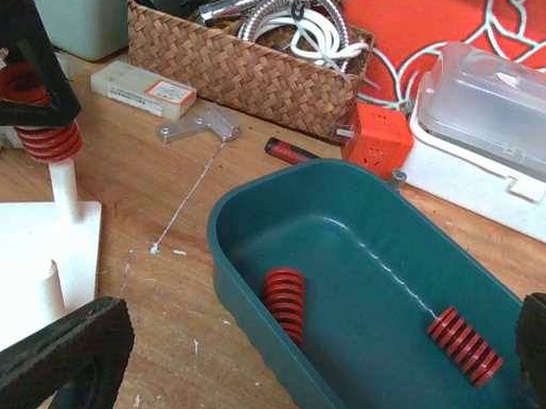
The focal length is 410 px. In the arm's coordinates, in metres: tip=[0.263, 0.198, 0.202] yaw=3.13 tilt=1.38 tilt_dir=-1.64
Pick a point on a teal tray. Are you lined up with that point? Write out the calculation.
Teal tray: at (379, 265)
Spot straight below the gripper: below the picture
Gap right in the picture ≈ 0.103 m
Gap up in the picture ≈ 0.179 m
Picture right, in the arm's axes = (cos(yaw), sin(yaw)) = (cos(3.13), sin(3.13)) = (-1.000, 0.012)
Picture up, in the arm's axes = (-sin(yaw), cos(yaw)) = (-0.012, -1.000)
Move = gap right × picture right + gap up × picture up = 0.103 × (-1.000, 0.012) + 0.179 × (-0.012, -1.000) = (-0.105, -0.178) m
Target = tip + move = (0.263, 0.198) + (-0.105, -0.178) = (0.158, 0.020) m
Length of the move = √((-0.105)² + (-0.178)²) = 0.207 m
Lined up (within 0.02 m)? 0.207 ≥ 0.02, so no
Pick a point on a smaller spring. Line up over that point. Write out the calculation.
Smaller spring: at (454, 336)
Spot straight below the gripper: below the picture
Gap right in the picture ≈ 0.150 m
Gap up in the picture ≈ 0.111 m
Picture right, in the arm's axes = (cos(yaw), sin(yaw)) = (cos(3.13), sin(3.13)) = (-1.000, 0.012)
Picture up, in the arm's axes = (-sin(yaw), cos(yaw)) = (-0.012, -1.000)
Move = gap right × picture right + gap up × picture up = 0.150 × (-1.000, 0.012) + 0.111 × (-0.012, -1.000) = (-0.151, -0.109) m
Target = tip + move = (0.263, 0.198) + (-0.151, -0.109) = (0.112, 0.089) m
Length of the move = √((-0.151)² + (-0.109)²) = 0.186 m
Already lined up (within 0.02 m)? 0.186 ≥ 0.02, so no
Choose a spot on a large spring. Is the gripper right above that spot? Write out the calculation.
Large spring: at (16, 84)
Spot straight below the gripper: below the picture
Gap right in the picture ≈ -0.152 m
Gap up in the picture ≈ 0.137 m
Picture right, in the arm's axes = (cos(yaw), sin(yaw)) = (cos(3.13), sin(3.13)) = (-1.000, 0.012)
Picture up, in the arm's axes = (-sin(yaw), cos(yaw)) = (-0.012, -1.000)
Move = gap right × picture right + gap up × picture up = -0.152 × (-1.000, 0.012) + 0.137 × (-0.012, -1.000) = (0.150, -0.139) m
Target = tip + move = (0.263, 0.198) + (0.150, -0.139) = (0.413, 0.059) m
Length of the move = √(0.150² + (-0.139)²) = 0.205 m
Lined up (within 0.02 m)? 0.205 ≥ 0.02, so no
